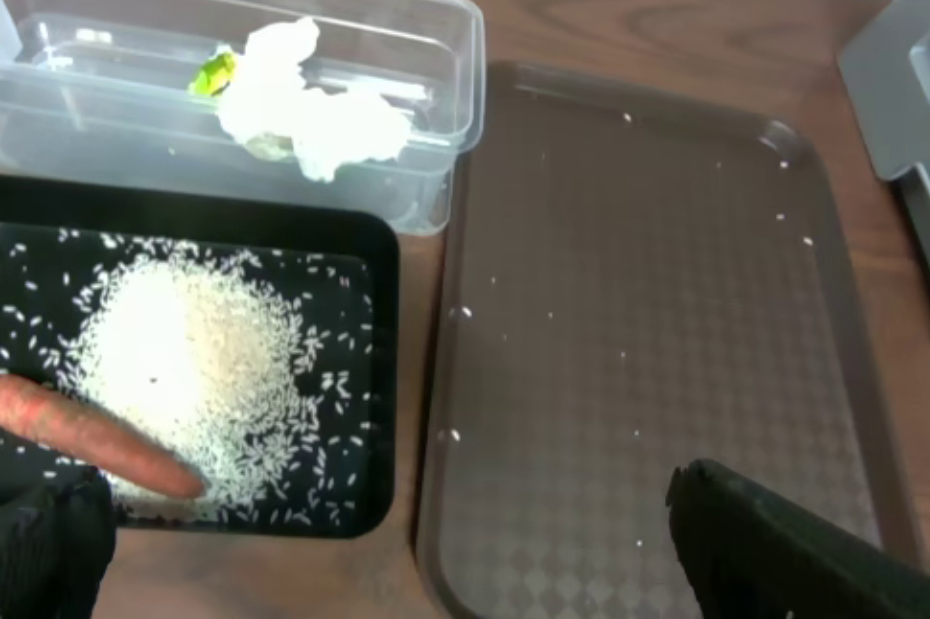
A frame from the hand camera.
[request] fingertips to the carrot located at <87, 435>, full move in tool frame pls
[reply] 15.3 cm left, then 14.0 cm down, then 17.5 cm forward
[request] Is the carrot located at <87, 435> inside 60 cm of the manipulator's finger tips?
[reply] Yes
